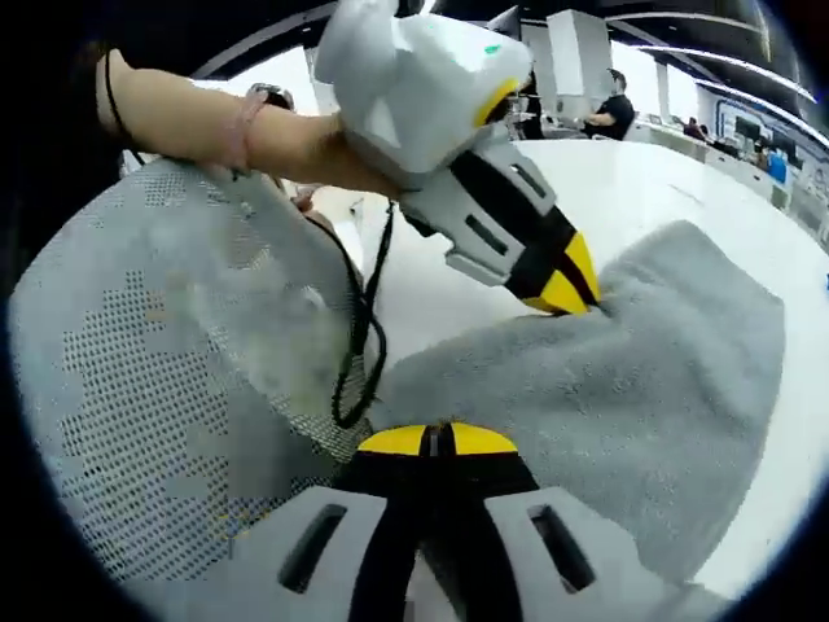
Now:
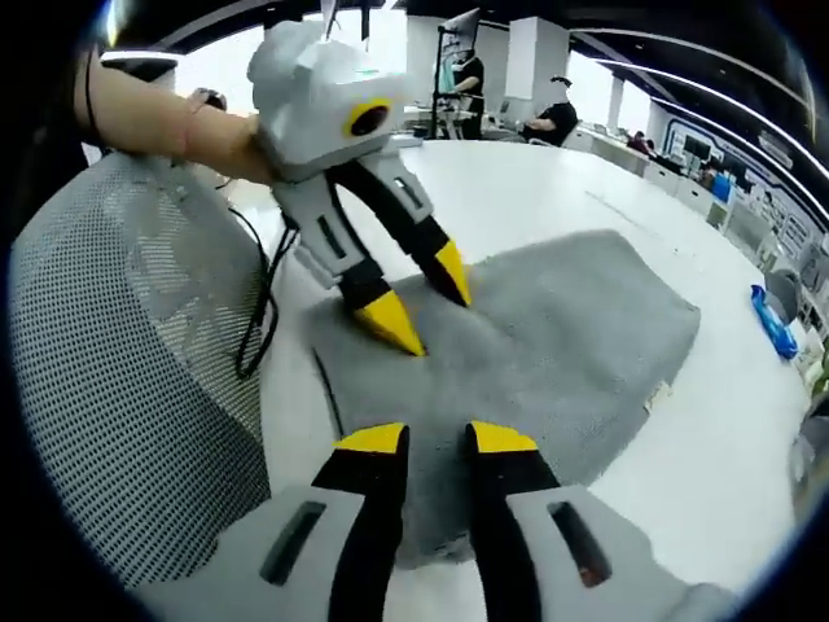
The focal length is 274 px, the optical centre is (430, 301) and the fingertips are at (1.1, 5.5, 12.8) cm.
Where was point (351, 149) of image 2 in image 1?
[471, 139]
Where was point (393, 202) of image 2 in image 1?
[513, 193]
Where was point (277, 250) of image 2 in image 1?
[372, 269]
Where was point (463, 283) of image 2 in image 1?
[592, 279]
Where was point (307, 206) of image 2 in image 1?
[446, 208]
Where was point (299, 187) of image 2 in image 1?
[425, 189]
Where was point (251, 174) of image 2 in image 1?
[346, 180]
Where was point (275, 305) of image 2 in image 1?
[381, 332]
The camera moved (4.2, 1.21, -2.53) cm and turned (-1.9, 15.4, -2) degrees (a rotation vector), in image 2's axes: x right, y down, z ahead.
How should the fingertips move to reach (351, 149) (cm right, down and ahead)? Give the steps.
Same point in image 1: (471, 139)
Lens distortion: too large to triangulate
Estimated depth ~ 13.7 cm
Right of the camera ~ -4.6 cm
Down from the camera ~ -8.9 cm
From the fingertips = (right, down, depth) - fingertips = (-4.6, -8.9, 13.7) - (1.1, 5.5, 12.8) = (-5.7, -14.4, 0.9) cm
Would the fingertips close on that exact spot? no
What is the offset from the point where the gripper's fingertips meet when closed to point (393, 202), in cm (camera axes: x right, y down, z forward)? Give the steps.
Same point in image 1: (513, 193)
Lens distortion: too large to triangulate
Estimated depth ~ 17.3 cm
Right of the camera ~ -2.5 cm
Down from the camera ~ -6.6 cm
From the fingertips = (right, down, depth) - fingertips = (-2.5, -6.6, 17.3) - (1.1, 5.5, 12.8) = (-3.6, -12.1, 4.5) cm
Would the fingertips close on that exact spot? no
